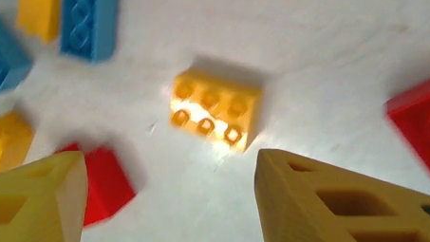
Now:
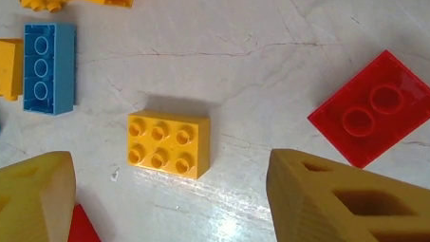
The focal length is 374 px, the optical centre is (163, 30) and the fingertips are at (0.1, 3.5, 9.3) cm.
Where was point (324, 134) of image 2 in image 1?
[403, 134]
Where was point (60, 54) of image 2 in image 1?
[103, 1]
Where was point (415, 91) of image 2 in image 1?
out of view
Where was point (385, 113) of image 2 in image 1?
out of view
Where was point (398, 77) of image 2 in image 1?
out of view
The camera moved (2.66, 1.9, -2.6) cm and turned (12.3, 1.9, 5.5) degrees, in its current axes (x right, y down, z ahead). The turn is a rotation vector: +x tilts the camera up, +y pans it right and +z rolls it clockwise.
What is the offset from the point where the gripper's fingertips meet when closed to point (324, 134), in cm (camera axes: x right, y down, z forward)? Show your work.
In image 1: (403, 134)
Lens distortion: small
Without the rotation = (403, 134) rotated by (-12.3, -1.9, -5.5) degrees = (417, 198)
Disparity in x = 417 - 324 = 93 px
Pixels from centre = 417 - 163 = 254 px
Depth = (focal length * move right - pixels from centre * move ahead) / disparity = (374 * 2.66 - 254 * (-2.6)) / 93 = (994.84 - (-660.4)) / 93 = 1655.24 / 93 = 17.8 cm
Right of the camera = (x - centre x) * depth / focal length = (324 - 163) * 17.8 / 374 = 7.7 cm
Down from the camera = (y - centre y) * depth / focal length = (134 - 30) * 17.8 / 374 = 4.9 cm
From the fingertips = (right, down, depth) - fingertips = (7.7, 4.9, 17.8) - (0.1, 3.5, 9.3) = (7.6, 1.4, 8.5) cm
Between the fingers? no
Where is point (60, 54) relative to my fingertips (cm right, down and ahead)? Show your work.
In image 1: (103, 1)
Lens distortion: small
Without the rotation = (103, 1) rotated by (-12.3, -1.9, -5.5) degrees = (91, 88)
Disparity in y = 88 - 54 = 34 px
Pixels from centre = 88 - 30 = 58 px
Depth = (focal length * move down - pixels from centre * move ahead) / disparity = (374 * 1.9 - 58 * (-2.6)) / 34 = (710.6 - (-150.8)) / 34 = 861.4 / 34 = 25.3 cm
Right of the camera = (x - centre x) * depth / focal length = (60 - 163) * 25.3 / 374 = -7.0 cm
Down from the camera = (y - centre y) * depth / focal length = (54 - 30) * 25.3 / 374 = 1.6 cm
From the fingertips = (right, down, depth) - fingertips = (-7.0, 1.6, 25.3) - (0.1, 3.5, 9.3) = (-7.1, -1.9, 16.0) cm
Between the fingers? no
